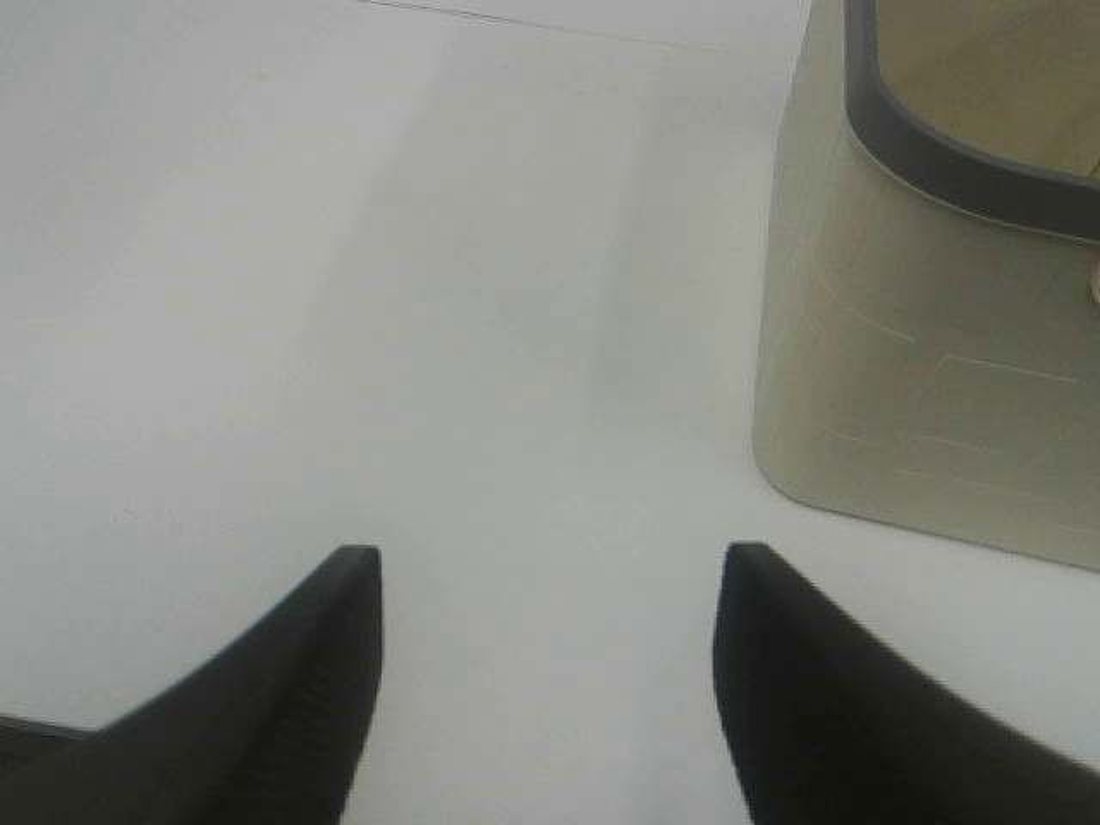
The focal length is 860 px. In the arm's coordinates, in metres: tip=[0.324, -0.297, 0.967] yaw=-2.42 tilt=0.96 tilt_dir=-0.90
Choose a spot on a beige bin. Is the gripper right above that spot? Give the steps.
Beige bin: at (928, 346)
Spot straight below the gripper: below the image
Error right in the image ≈ 0.152 m
Error up in the image ≈ 0.146 m
Image right, in the arm's axes = (cos(yaw), sin(yaw)) = (cos(-2.42), sin(-2.42)) = (-0.751, -0.661)
Image up, in the arm's axes = (-sin(yaw), cos(yaw)) = (0.661, -0.751)
Move = error right * image right + error up * image up = 0.152 * (-0.751, -0.661) + 0.146 * (0.661, -0.751) = (-0.018, -0.210) m
Target = tip + move = (0.324, -0.297) + (-0.018, -0.210) = (0.306, -0.507) m
Distance to move = sqrt((-0.018)^2 + (-0.210)^2) = 0.211 m
Lined up (within 0.02 m)? 0.211 >= 0.02, so no
